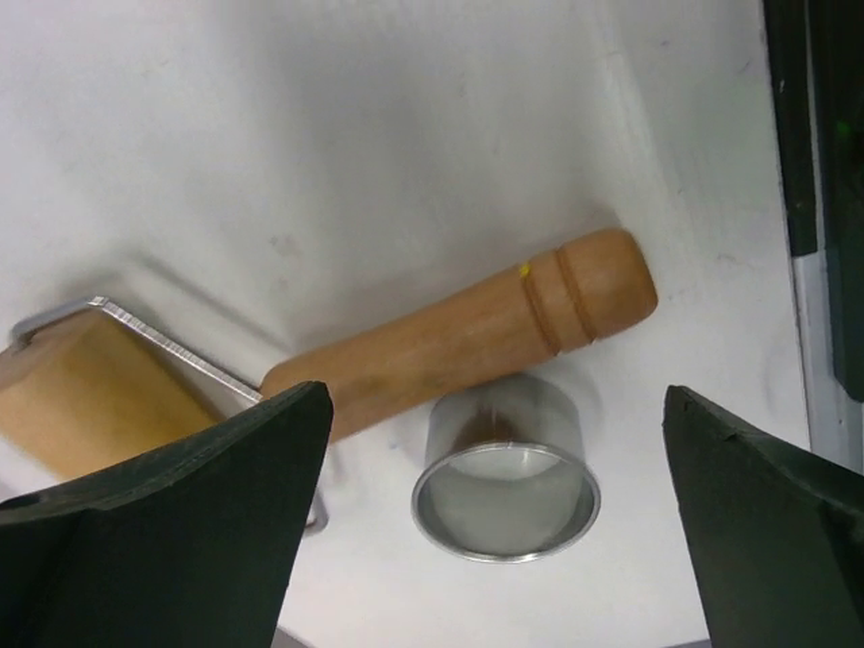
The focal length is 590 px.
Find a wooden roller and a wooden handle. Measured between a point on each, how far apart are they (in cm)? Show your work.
Wooden roller: pixel (83, 394), depth ~ 15.7 cm
Wooden handle: pixel (575, 296), depth ~ 15.1 cm
Offset in the image plane ~ 13.5 cm
Depth offset = 15.7 - 15.1 = 0.6 cm
Straight-line distance = sqrt(offset in the image plane**2 + depth offset**2) = sqrt(13.5**2 + 0.6**2) = 13.5 cm
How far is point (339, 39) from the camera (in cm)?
13.6
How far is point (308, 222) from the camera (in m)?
0.164
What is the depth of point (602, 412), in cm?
21.2
